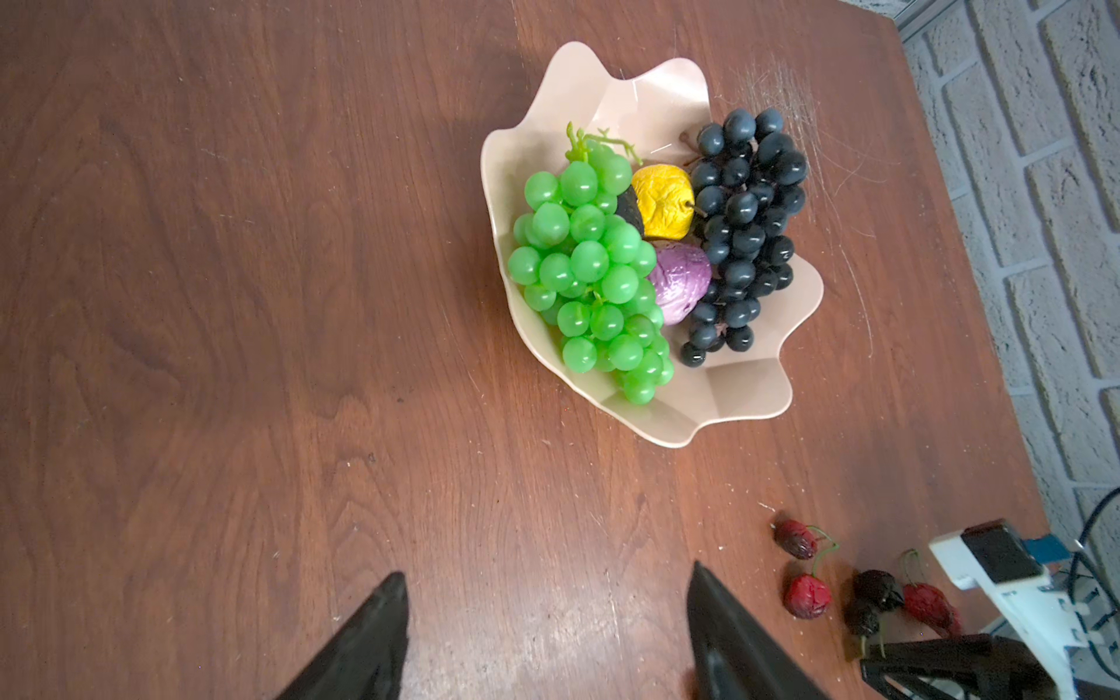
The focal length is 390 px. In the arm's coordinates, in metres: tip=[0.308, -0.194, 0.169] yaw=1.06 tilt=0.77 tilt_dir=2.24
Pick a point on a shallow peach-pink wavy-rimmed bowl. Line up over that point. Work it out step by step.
Shallow peach-pink wavy-rimmed bowl: pixel (655, 105)
Where the gripper would land: (457, 514)
Offset right in the picture: about 0.124 m
Offset up in the picture: about 0.266 m
Picture right, in the arm's axes = (cos(yaw), sin(yaw)) = (cos(1.06), sin(1.06)) = (0.489, 0.872)
Picture up, in the arm's axes = (-sin(yaw), cos(yaw)) = (-0.872, 0.489)
Move = offset right * picture right + offset up * picture up = 0.124 * (0.489, 0.872) + 0.266 * (-0.872, 0.489) = (-0.171, 0.238) m
Goal = tip + move = (0.308, -0.194) + (-0.171, 0.238) = (0.137, 0.044) m
Distance to move = sqrt((-0.171)^2 + 0.238^2) = 0.293 m
Lined up already (within 0.02 m)? 0.293 >= 0.02, so no
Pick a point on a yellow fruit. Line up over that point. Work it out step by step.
Yellow fruit: pixel (662, 185)
Where the gripper would land: (457, 514)
Offset right in the picture: about 0.120 m
Offset up in the picture: about 0.199 m
Picture right, in the arm's axes = (cos(yaw), sin(yaw)) = (cos(1.06), sin(1.06)) = (0.489, 0.872)
Picture up, in the arm's axes = (-sin(yaw), cos(yaw)) = (-0.872, 0.489)
Move = offset right * picture right + offset up * picture up = 0.120 * (0.489, 0.872) + 0.199 * (-0.872, 0.489) = (-0.115, 0.202) m
Goal = tip + move = (0.308, -0.194) + (-0.115, 0.202) = (0.193, 0.008) m
Distance to move = sqrt((-0.115)^2 + 0.202^2) = 0.232 m
Lined up already (within 0.02 m)? 0.232 >= 0.02, so no
